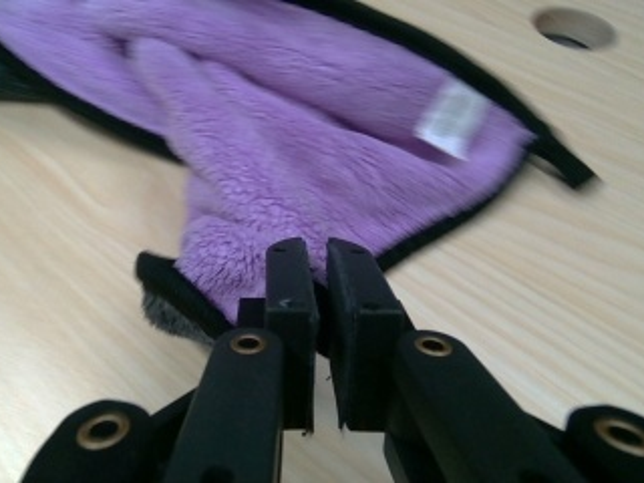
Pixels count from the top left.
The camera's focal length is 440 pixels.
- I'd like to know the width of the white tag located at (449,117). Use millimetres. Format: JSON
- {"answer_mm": 23}
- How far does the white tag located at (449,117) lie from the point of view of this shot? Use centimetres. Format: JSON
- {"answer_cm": 18.4}
